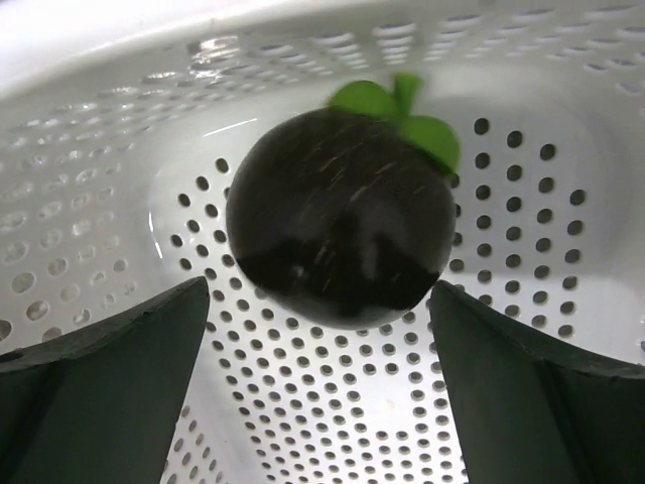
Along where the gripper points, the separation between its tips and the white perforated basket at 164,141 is 0.042 metres.
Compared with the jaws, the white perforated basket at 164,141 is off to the left.
